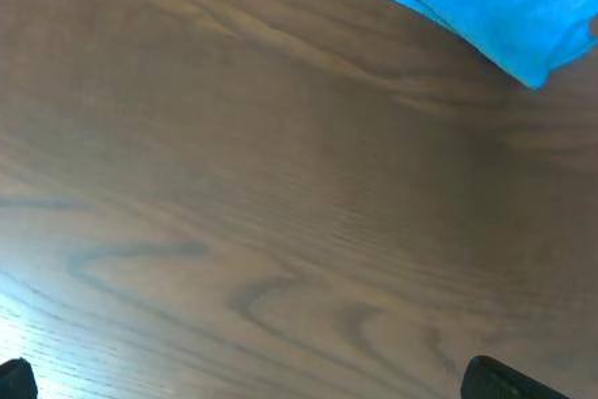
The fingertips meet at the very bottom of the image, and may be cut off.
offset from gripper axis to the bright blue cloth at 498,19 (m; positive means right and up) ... (0.208, 0.080)
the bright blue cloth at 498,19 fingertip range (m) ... 0.397
